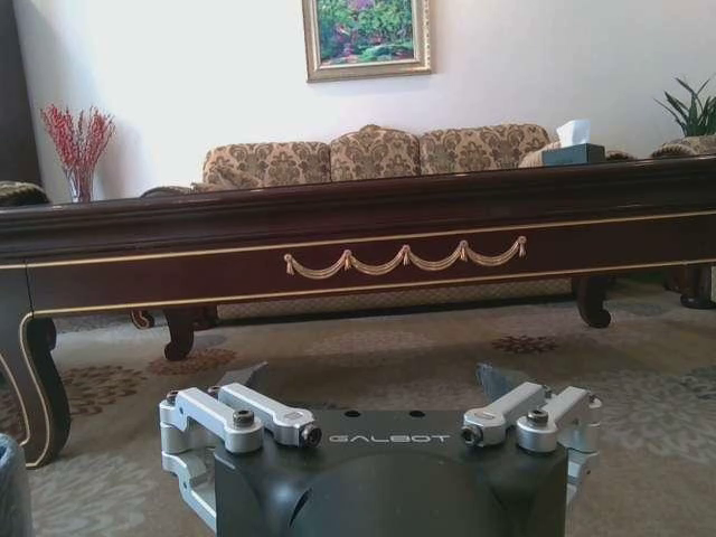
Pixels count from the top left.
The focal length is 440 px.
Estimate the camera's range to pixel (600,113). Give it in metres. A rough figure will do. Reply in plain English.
Approximately 2.8m.
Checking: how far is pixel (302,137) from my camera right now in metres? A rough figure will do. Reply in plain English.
That's 2.8m.
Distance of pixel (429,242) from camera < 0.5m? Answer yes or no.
No
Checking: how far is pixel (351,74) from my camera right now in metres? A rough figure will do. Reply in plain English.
Somewhere near 2.8m.
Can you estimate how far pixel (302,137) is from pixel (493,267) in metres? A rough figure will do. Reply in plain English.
The distance is about 2.2m.
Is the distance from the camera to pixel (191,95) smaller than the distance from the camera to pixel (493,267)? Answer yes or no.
No
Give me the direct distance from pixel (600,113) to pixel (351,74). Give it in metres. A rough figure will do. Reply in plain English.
About 1.6m, straight-line.
